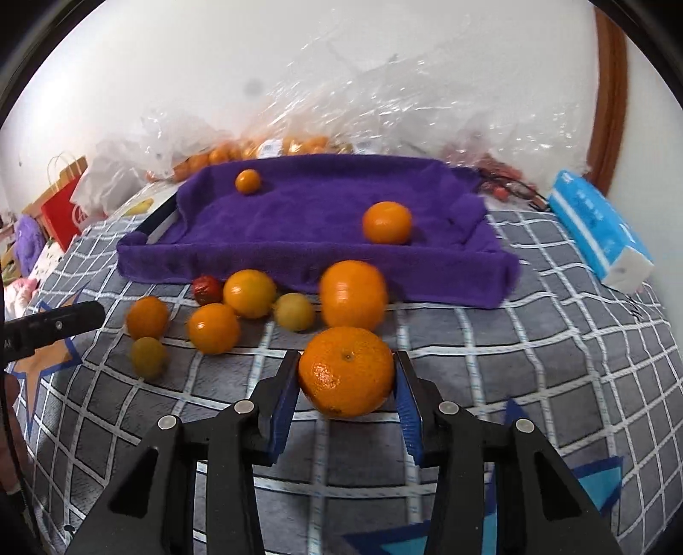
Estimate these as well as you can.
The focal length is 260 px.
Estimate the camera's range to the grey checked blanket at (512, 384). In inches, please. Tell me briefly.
About 4.9 in.
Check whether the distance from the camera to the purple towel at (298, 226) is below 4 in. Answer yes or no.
no
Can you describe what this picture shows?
A black gripper holds an orange over a grey checked cloth, with more round fruits and a tray covered in purple fabric behind it.
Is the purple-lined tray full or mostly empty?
The tray is mostly empty, with just two orange fruits in it.
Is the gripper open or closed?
The gripper is closed around an orange.
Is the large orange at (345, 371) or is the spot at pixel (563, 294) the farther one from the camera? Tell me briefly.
The spot at pixel (563, 294), by depth.
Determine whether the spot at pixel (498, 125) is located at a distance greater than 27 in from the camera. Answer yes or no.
no
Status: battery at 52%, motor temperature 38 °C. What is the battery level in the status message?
52%
